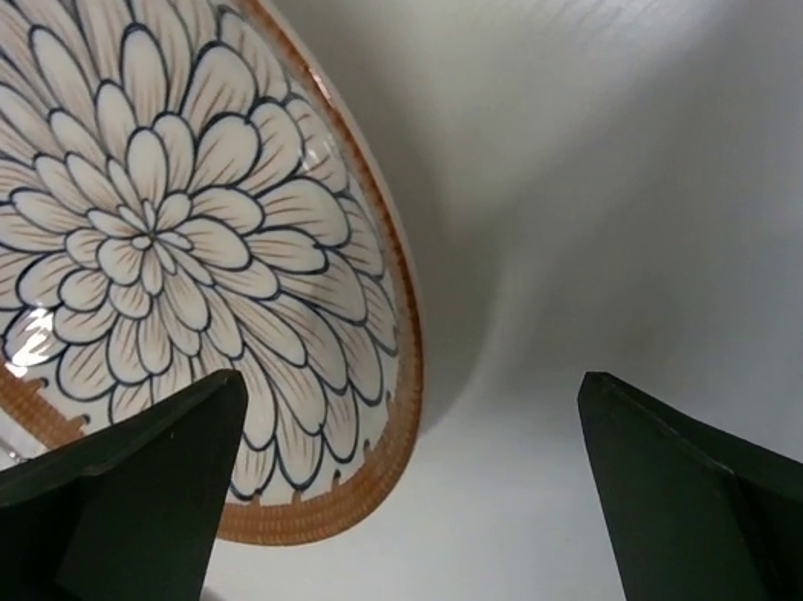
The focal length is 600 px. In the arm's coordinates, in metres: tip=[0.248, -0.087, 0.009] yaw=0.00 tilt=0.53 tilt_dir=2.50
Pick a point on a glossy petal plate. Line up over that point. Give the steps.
Glossy petal plate: at (156, 208)
Spot straight below the gripper: (406, 386)
Offset right in the image ~ -0.094 m
Offset up in the image ~ 0.024 m
Image right, in the arm's axes = (cos(yaw), sin(yaw)) = (cos(0.00), sin(0.00)) = (1.000, 0.000)
Image up, in the arm's axes = (-sin(yaw), cos(yaw)) = (0.000, 1.000)
Move = offset right * image right + offset up * image up = -0.094 * (1.000, 0.000) + 0.024 * (0.000, 1.000) = (-0.094, 0.024) m
Goal = tip + move = (0.248, -0.087) + (-0.094, 0.024) = (0.154, -0.063) m
Distance to move = sqrt((-0.094)**2 + 0.024**2) = 0.097 m
Lined up to begin with (within 0.02 m)? 0.097 >= 0.02, so no
